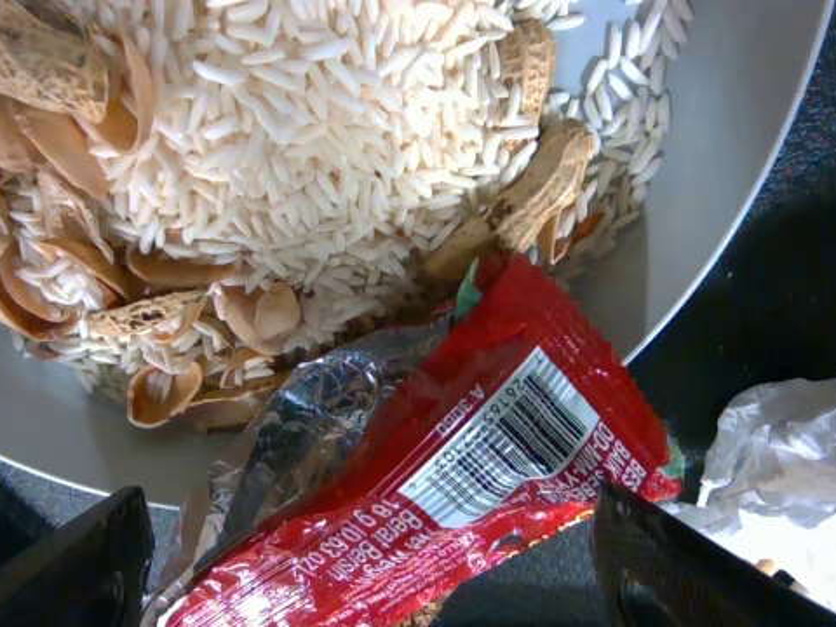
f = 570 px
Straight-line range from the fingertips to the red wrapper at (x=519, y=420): 3.0 centimeters.
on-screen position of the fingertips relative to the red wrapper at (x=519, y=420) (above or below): Below.
